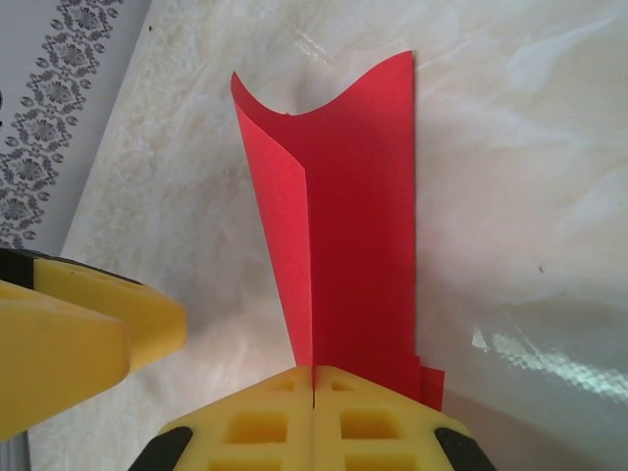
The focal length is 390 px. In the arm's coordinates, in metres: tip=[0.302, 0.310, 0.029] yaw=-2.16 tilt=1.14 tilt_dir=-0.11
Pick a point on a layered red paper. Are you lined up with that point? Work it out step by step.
Layered red paper: pixel (332, 167)
Spot straight below the gripper: (366, 391)
Offset right in the picture ≈ 0.002 m
Offset up in the picture ≈ 0.070 m
Picture right, in the arm's axes = (cos(yaw), sin(yaw)) = (cos(-2.16), sin(-2.16)) = (-0.556, -0.831)
Picture up, in the arm's axes = (-sin(yaw), cos(yaw)) = (0.831, -0.556)
Move = offset right · picture right + offset up · picture up = 0.002 · (-0.556, -0.831) + 0.070 · (0.831, -0.556) = (0.057, -0.041) m
Target = tip + move = (0.302, 0.310) + (0.057, -0.041) = (0.359, 0.269) m
Length of the move = √(0.057² + (-0.041)²) = 0.070 m
Lined up (within 0.02 m)? 0.070 ≥ 0.02, so no
